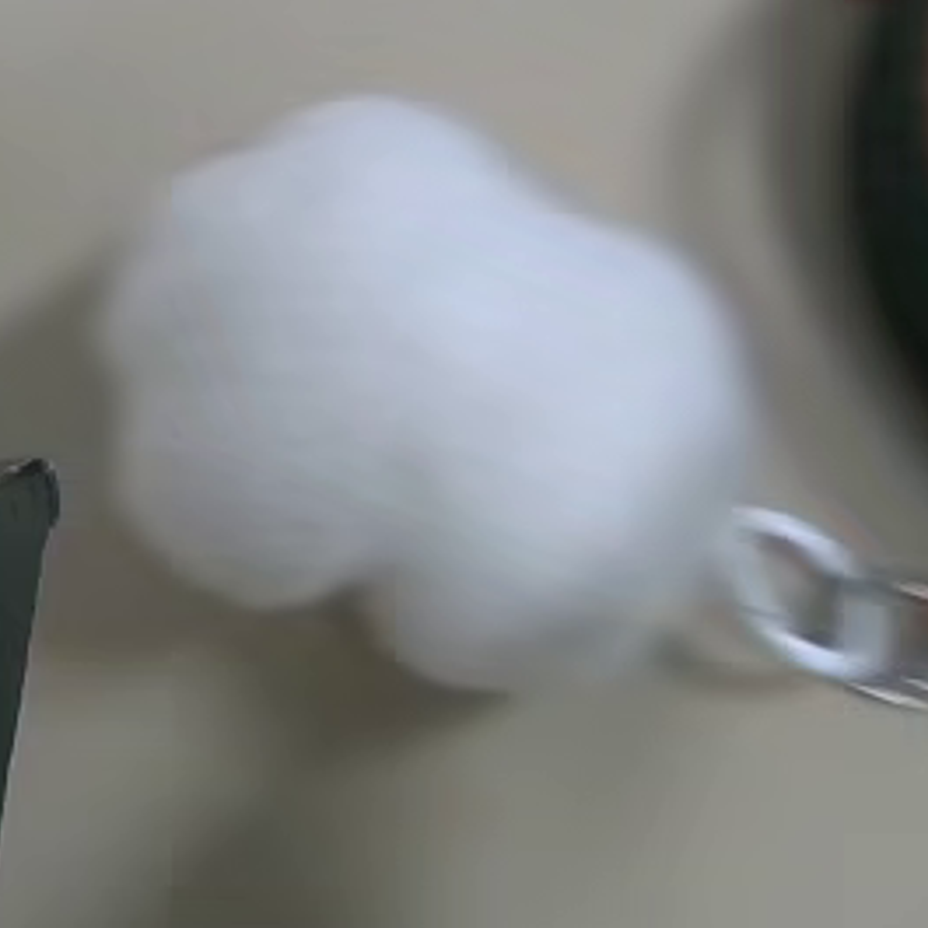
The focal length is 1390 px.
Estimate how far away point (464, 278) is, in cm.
12.2
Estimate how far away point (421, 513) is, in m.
0.119
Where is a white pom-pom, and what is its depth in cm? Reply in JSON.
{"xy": [446, 397], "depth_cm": 11.8}
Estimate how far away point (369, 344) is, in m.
0.118
